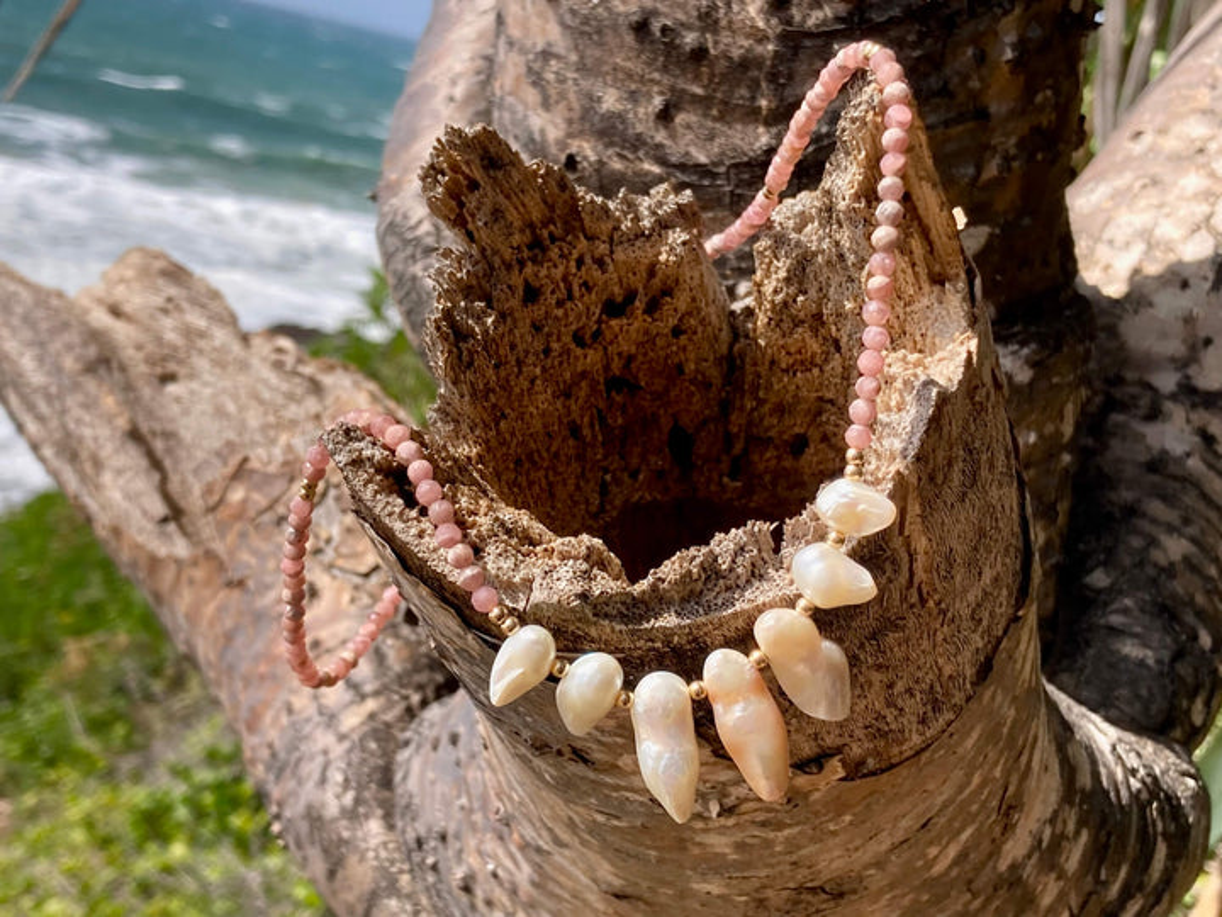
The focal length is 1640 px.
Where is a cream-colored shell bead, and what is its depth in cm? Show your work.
Pixel: (666, 742)
Opposite edges: (655, 673), (679, 822)
Size in the image = sqrt((679 - 655)^2 + (822 - 673)^2) = 151 px
Real size ≈ 2.2 cm
Depth = focal length * real size / size in the image = 1640 * 2.2 / 151 = 23.9 cm
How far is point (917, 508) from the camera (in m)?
0.24
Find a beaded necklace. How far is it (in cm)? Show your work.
Pixel: (776, 625)
Opposite edges: (559, 707), (912, 116)
Size in the image = sqrt((912 - 559)^2 + (707 - 116)^2) = 688 px
Real size ≈ 9.9 cm
Depth = focal length * real size / size in the image = 1640 * 9.9 / 688 = 23.6 cm
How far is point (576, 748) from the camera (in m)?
0.25
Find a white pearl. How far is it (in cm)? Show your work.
Pixel: (749, 722)
Opposite edges: (718, 649), (779, 800)
Size in the image = sqrt((779 - 718)^2 + (800 - 649)^2) = 163 px
Real size ≈ 2.3 cm
Depth = focal length * real size / size in the image = 1640 * 2.3 / 163 = 23.1 cm
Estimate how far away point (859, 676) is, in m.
0.24
